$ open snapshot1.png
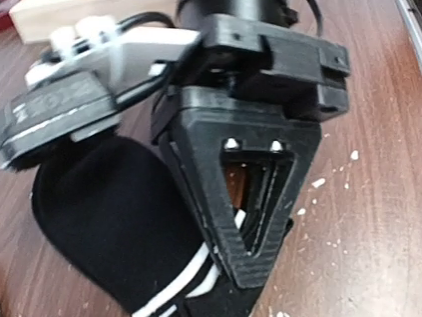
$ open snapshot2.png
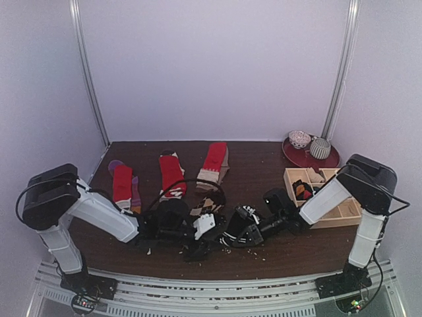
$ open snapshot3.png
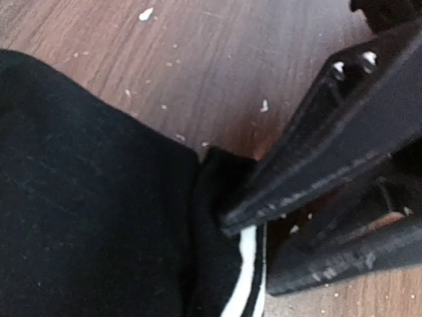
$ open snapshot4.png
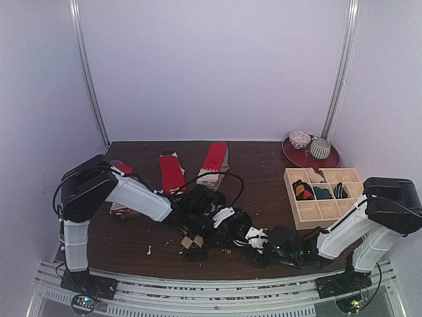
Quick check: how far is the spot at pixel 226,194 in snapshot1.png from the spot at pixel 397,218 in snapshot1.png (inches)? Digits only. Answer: 4.1
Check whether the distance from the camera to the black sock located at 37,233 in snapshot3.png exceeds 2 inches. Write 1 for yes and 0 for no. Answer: 1
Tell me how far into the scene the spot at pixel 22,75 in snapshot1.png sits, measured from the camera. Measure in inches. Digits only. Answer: 12.5
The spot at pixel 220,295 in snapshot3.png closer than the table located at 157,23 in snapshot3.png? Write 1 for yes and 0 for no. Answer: 1
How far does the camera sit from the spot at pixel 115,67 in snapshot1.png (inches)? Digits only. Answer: 5.1
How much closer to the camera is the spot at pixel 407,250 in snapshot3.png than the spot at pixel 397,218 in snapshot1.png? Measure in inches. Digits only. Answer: 3.4
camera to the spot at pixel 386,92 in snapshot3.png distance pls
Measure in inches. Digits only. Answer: 2.7
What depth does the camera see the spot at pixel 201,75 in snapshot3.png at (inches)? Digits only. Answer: 5.2
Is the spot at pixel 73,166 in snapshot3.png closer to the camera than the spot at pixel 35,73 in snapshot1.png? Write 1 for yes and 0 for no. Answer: 1
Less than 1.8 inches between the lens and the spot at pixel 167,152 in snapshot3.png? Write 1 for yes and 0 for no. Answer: 0
